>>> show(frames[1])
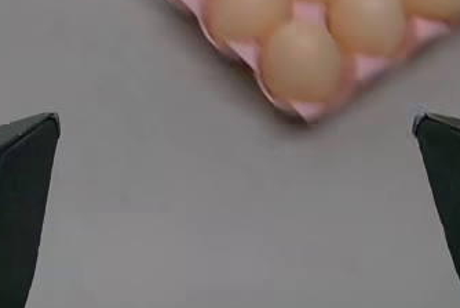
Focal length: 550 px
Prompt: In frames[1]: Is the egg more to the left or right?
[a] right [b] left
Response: a

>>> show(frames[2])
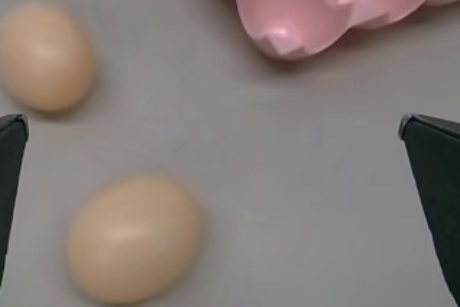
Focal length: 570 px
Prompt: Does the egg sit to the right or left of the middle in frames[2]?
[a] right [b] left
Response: b

